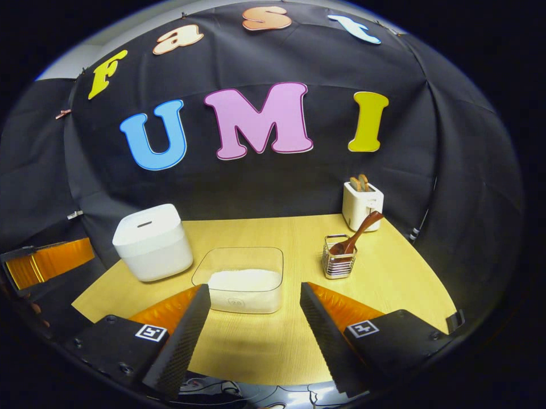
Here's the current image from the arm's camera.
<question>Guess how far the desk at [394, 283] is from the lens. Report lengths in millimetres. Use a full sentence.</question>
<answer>From the lens, the desk at [394, 283] is about 375 mm away.</answer>
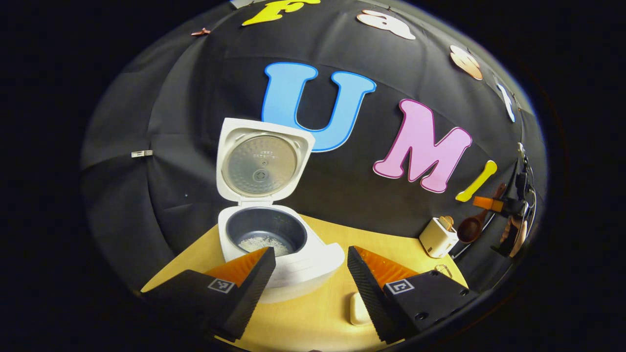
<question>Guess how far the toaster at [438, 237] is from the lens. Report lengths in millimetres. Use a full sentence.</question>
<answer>From the lens, the toaster at [438, 237] is about 515 mm away.</answer>
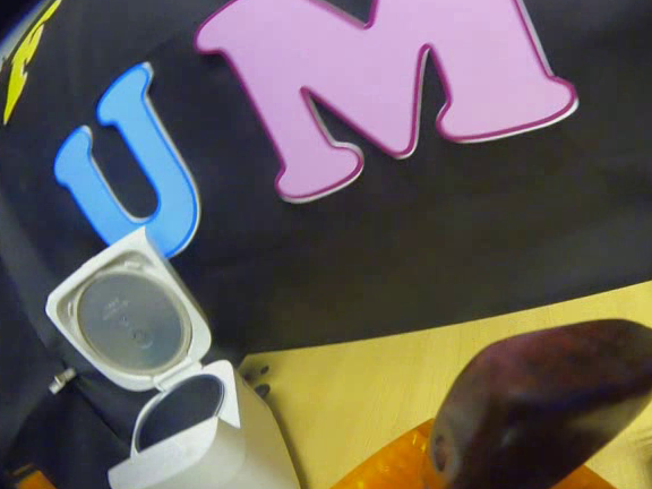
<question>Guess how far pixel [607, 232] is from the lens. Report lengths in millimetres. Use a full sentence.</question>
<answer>From the lens, pixel [607, 232] is about 392 mm away.</answer>
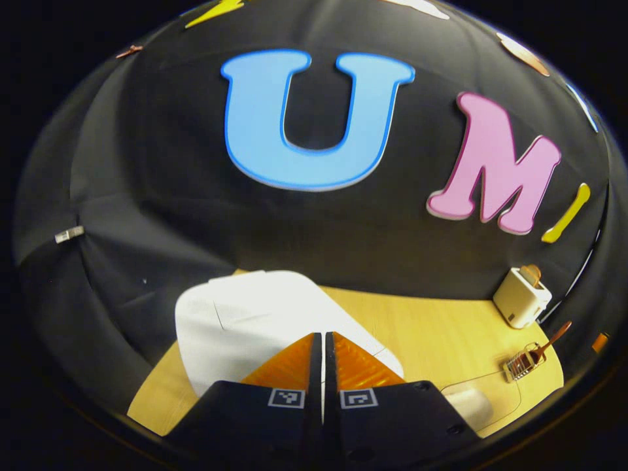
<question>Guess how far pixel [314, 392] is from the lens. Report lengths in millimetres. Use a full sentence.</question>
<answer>From the lens, pixel [314, 392] is about 65 mm away.</answer>
